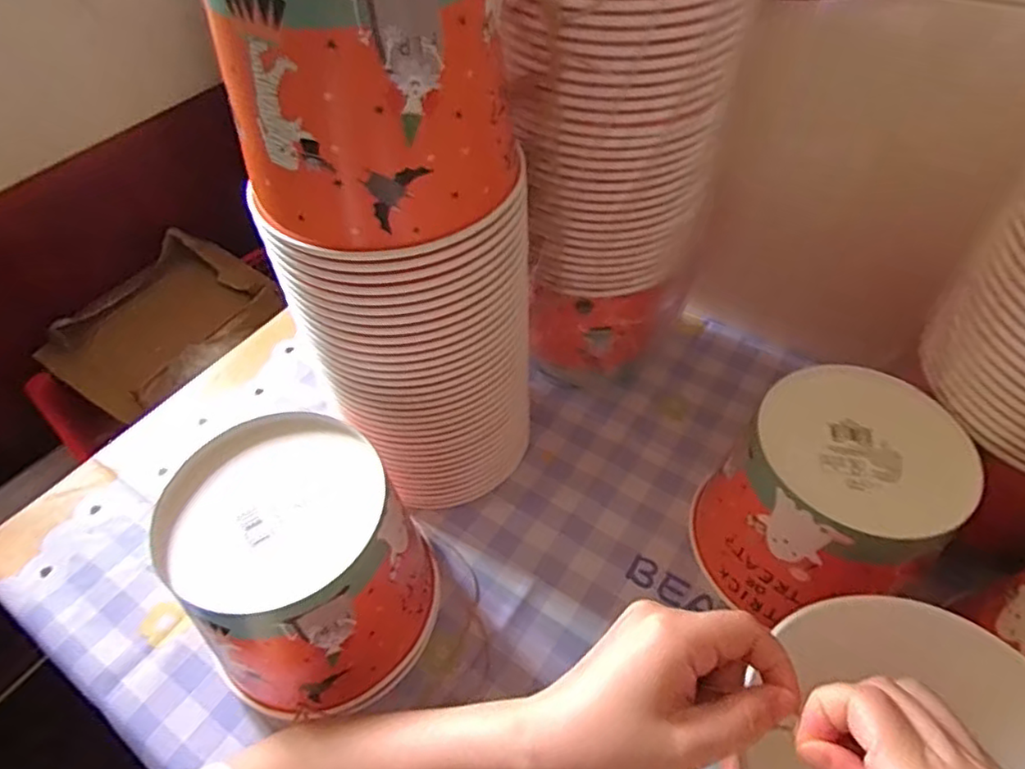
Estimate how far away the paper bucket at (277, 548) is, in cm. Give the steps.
Edges: (214, 436), (383, 694)
True span ≈ 20.3 cm
Apparent span = √((383 - 214)² + (694 - 436)²) = 308 px
Focal length ≈ 630 px
Depth = focal length × true span / apparent span = 630 × 20.3 / 308 = 41.5 cm
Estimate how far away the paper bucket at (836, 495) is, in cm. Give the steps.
Edges: (916, 388), (758, 620)
True span ≈ 19.6 cm
Apparent span = √((916 - 758)² + (620 - 388)²) = 281 px
Depth = focal length × true span / apparent span = 630 × 19.6 / 281 = 43.9 cm
